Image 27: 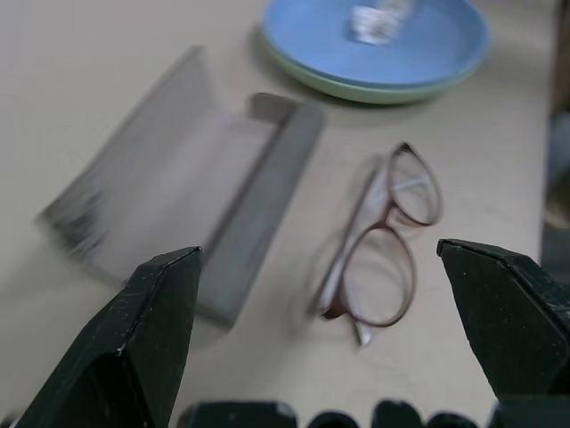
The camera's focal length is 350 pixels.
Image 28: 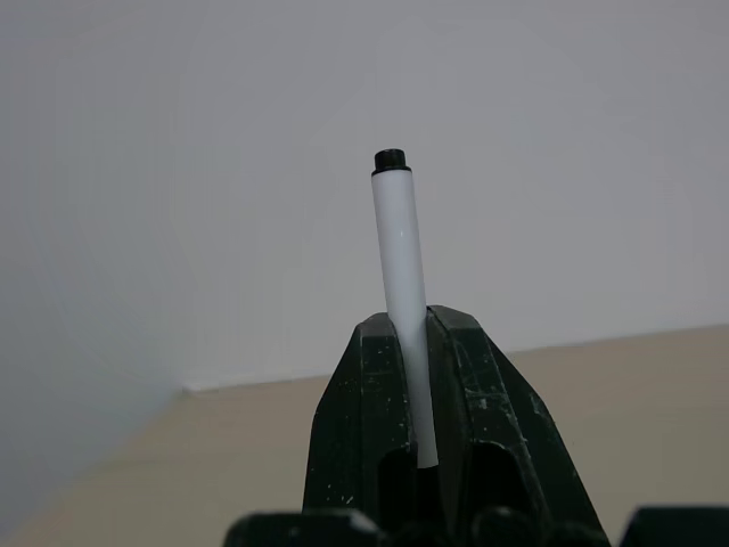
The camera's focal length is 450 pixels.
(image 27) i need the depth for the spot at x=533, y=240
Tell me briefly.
Close to 21.1 centimetres.
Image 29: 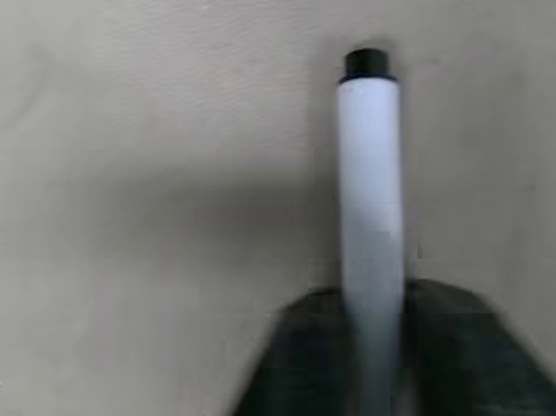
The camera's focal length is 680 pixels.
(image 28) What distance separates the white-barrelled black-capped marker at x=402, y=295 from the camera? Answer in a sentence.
That's 9.1 centimetres.
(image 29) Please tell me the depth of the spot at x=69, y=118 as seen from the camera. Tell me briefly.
Estimated at 11.9 centimetres.
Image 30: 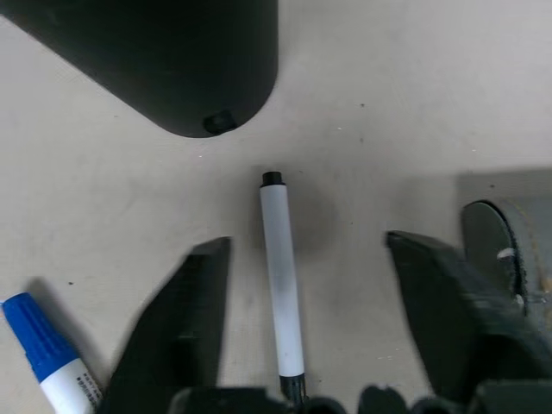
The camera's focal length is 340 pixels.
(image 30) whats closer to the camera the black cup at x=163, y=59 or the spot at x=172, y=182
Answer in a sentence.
The black cup at x=163, y=59 is the nearer one.
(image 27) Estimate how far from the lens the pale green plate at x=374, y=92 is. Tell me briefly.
Somewhere near 24.8 centimetres.
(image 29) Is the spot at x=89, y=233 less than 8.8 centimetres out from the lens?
nope
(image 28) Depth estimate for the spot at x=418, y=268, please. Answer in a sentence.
I'd estimate 9.3 centimetres.
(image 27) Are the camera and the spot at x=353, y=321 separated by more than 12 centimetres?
yep
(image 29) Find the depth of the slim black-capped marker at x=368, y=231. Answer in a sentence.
It's about 9.7 centimetres away.
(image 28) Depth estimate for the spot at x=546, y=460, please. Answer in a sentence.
That's 5.8 centimetres.
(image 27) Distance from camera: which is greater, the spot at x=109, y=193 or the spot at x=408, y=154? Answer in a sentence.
The spot at x=408, y=154 lies farther out.
